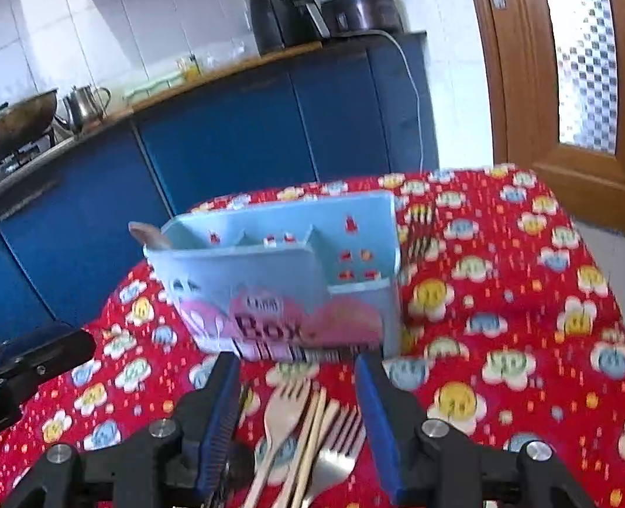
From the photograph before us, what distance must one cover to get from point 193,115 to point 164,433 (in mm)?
839

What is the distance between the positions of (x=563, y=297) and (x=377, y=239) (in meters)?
0.175

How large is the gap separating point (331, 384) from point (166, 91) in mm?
724

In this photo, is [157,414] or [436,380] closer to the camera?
[436,380]

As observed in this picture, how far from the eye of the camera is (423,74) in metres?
1.376

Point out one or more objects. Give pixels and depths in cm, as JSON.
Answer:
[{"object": "utensils", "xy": [299, 461], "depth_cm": 19.4}]

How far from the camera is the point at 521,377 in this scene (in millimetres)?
205

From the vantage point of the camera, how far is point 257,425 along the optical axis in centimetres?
23.1

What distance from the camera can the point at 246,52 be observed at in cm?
106.6

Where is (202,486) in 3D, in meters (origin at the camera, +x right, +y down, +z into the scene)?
(-0.023, 0.050, 0.063)

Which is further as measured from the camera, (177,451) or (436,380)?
(436,380)

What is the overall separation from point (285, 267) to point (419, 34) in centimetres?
148.9

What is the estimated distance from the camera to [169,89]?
2.297ft

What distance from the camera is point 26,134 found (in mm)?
652

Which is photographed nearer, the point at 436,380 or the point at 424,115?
the point at 436,380

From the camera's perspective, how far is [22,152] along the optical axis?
70.1 centimetres

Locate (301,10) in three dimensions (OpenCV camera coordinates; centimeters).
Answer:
(-2.8, -86.7, 106.6)

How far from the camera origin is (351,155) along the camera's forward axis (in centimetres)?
120.0
